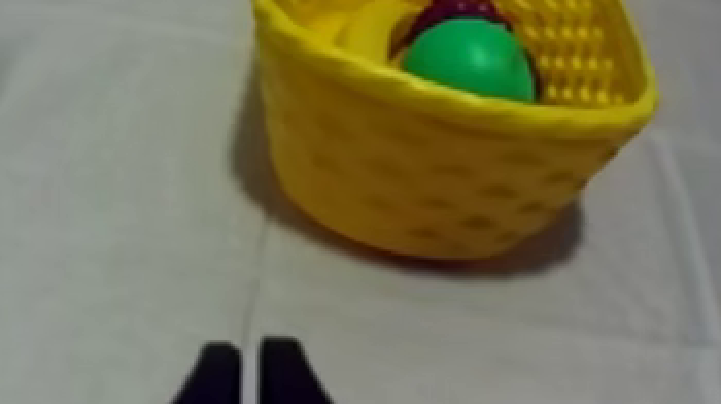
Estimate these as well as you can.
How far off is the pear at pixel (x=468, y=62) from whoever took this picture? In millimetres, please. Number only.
356
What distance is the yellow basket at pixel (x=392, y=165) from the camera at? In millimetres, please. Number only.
317
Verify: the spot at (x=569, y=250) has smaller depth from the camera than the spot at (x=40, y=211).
No.
